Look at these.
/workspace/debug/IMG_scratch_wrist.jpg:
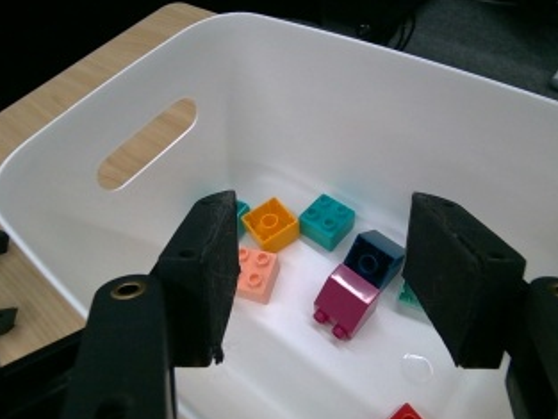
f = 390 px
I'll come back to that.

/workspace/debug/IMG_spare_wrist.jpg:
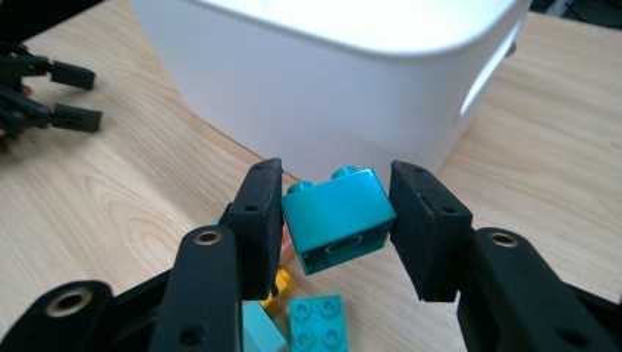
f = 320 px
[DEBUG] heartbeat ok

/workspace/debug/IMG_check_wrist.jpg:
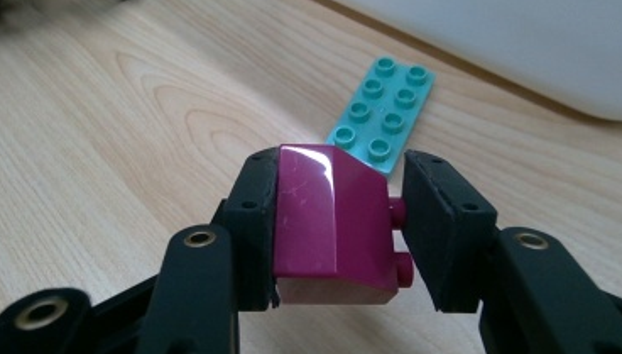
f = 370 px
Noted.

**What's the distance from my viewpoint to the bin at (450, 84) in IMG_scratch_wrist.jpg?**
Looks like 18.7 centimeters.

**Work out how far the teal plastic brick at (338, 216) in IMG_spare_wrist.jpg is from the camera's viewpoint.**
Somewhere near 9.3 centimeters.

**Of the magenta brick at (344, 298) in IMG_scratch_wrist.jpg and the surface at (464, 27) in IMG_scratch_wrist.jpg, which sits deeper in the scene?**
The surface at (464, 27) in IMG_scratch_wrist.jpg lies farther out.

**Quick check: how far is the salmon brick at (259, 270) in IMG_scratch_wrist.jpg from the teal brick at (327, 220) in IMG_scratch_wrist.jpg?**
6.2 centimeters or so.

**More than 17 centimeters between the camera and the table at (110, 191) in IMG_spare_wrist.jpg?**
yes

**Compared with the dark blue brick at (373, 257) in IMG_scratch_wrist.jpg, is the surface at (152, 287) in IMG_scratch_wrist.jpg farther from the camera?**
no

